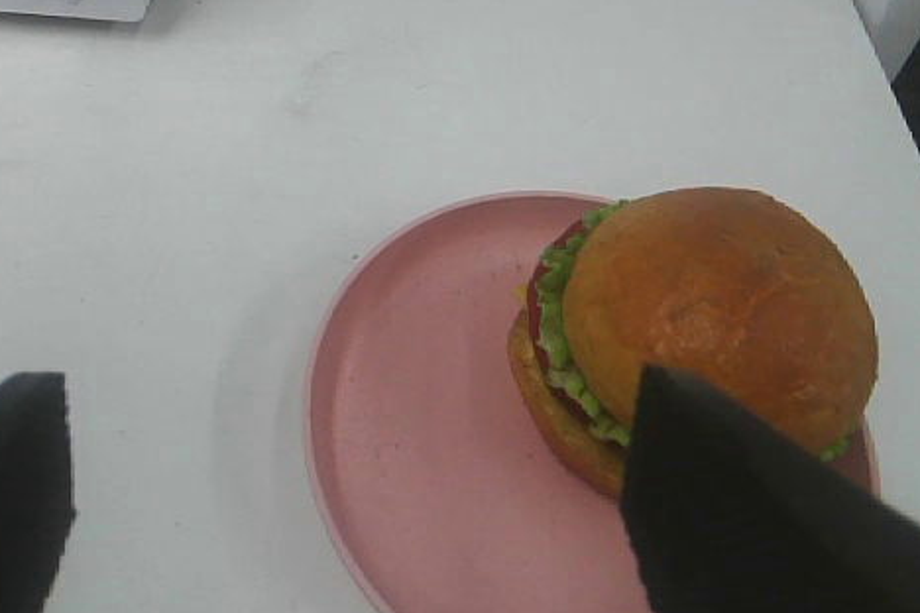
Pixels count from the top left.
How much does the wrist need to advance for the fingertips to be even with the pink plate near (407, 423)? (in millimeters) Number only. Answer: 223
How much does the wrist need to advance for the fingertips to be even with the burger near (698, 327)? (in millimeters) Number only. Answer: 164
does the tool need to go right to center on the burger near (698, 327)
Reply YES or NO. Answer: YES
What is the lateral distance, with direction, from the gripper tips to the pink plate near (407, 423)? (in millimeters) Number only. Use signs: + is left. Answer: -28
